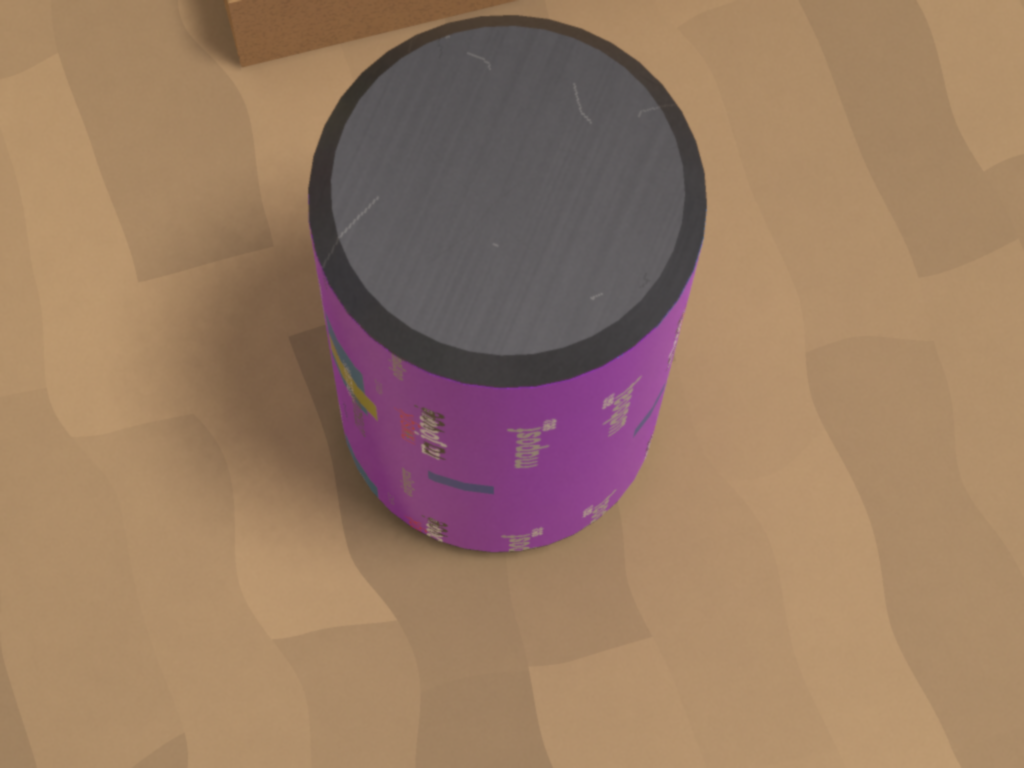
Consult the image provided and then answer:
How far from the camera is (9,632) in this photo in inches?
19.91

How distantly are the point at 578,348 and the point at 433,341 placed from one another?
2.3 centimetres

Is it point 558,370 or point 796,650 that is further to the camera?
point 796,650

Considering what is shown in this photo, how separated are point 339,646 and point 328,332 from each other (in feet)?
0.29

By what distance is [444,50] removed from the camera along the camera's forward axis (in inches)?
16.25

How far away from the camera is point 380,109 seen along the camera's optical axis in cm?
40.9

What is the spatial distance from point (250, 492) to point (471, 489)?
0.232ft

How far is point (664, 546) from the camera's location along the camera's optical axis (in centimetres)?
51.3

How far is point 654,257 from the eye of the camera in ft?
1.32

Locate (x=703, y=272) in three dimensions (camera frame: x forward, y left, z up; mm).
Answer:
(532, -41, 24)

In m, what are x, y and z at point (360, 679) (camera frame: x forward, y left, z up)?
(0.504, 0.031, -0.060)

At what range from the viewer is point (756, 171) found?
0.54m

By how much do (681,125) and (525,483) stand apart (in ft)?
0.26

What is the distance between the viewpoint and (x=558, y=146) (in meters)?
0.41

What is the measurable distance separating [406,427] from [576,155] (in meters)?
0.06

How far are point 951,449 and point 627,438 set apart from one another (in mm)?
92

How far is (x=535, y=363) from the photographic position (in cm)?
39.8

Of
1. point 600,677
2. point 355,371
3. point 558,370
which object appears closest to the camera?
point 558,370

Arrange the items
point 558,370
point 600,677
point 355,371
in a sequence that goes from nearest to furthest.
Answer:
point 558,370
point 355,371
point 600,677

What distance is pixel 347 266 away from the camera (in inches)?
15.81

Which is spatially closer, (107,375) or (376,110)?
(376,110)

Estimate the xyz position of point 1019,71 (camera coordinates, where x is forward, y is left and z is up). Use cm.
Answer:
(54.7, -11.2, 6.9)

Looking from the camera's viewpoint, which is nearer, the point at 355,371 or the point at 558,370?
the point at 558,370
